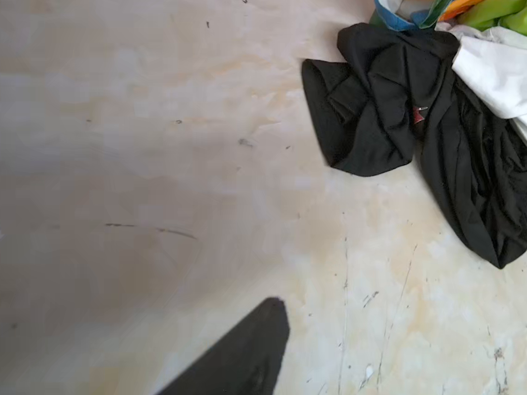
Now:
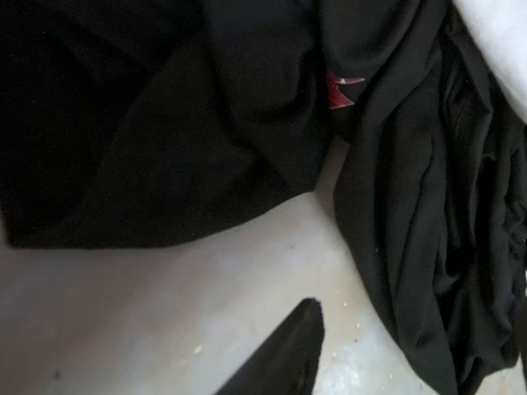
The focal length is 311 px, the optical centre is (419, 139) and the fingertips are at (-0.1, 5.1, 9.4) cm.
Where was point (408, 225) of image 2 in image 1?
[454, 169]
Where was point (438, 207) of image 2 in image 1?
[467, 161]
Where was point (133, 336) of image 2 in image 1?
[360, 206]
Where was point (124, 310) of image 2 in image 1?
[357, 196]
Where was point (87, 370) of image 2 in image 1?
[350, 213]
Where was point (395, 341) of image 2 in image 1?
[460, 237]
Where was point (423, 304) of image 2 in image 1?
[467, 204]
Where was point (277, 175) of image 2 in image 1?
[398, 151]
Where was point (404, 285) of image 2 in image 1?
[457, 196]
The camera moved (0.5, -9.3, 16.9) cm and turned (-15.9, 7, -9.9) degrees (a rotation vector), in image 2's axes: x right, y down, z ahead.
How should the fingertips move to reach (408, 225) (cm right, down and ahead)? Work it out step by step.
In image 1: (454, 169)
Lens distortion: small
Corrected for the turn = (454, 169) rotated by (15.9, -7, 9.9) degrees = (418, 85)
Parallax in y = 85 - 225 = -140 px
Pixels from centre = 85 - 139 = -54 px
Depth = (focal length * move down - pixels from centre * move ahead) / parallax = (311 * (-9.3) - (-54) * 16.9) / (-140) = (-2892.3 - (-912.6)) / (-140) = -1979.7 / (-140) = 14.1 cm
Right of the camera: about -0.5 cm
Down from the camera: about 3.7 cm
From the fingertips = (right, down, depth) - fingertips = (-0.5, 3.7, 14.1) - (-0.1, 5.1, 9.4) = (-0.4, -1.4, 4.7) cm
Is that point where the fingertips would close? no
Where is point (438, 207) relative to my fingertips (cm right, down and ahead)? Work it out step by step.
In image 1: (467, 161)
Lens distortion: small
Corrected for the turn = (467, 161) rotated by (15.9, -7, 9.9) degrees = (432, 79)
Parallax in y = 79 - 207 = -128 px
Pixels from centre = 79 - 139 = -60 px
Depth = (focal length * move down - pixels from centre * move ahead) / parallax = (311 * (-9.3) - (-60) * 16.9) / (-128) = (-2892.3 - (-1014)) / (-128) = -1878.3 / (-128) = 14.7 cm
Right of the camera: about 0.9 cm
Down from the camera: about 3.0 cm
From the fingertips = (right, down, depth) - fingertips = (0.9, 3.0, 14.7) - (-0.1, 5.1, 9.4) = (1.0, -2.1, 5.3) cm
Is that point where the fingertips would close? no
